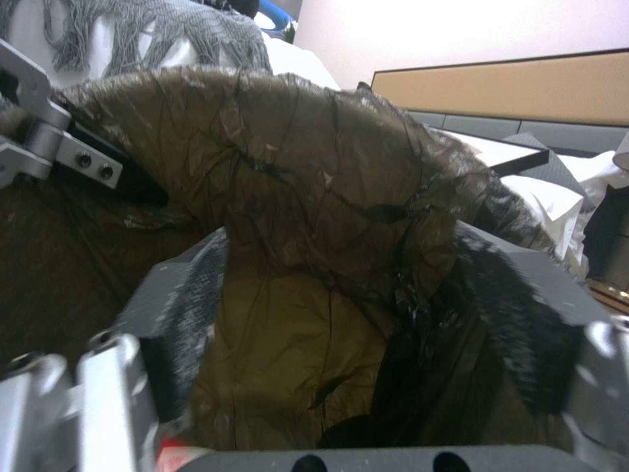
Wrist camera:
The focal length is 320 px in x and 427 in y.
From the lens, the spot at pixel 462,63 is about 1.93 metres away.
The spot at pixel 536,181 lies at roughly 0.92 metres from the camera.
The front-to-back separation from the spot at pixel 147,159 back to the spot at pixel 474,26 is 1.76 metres.
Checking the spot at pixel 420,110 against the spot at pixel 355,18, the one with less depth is the spot at pixel 420,110.
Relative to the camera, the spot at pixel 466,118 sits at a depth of 1.80 metres.
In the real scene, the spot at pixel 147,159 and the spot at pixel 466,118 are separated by 1.94 metres, point to point.
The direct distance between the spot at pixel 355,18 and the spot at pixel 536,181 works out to 2.40 metres.
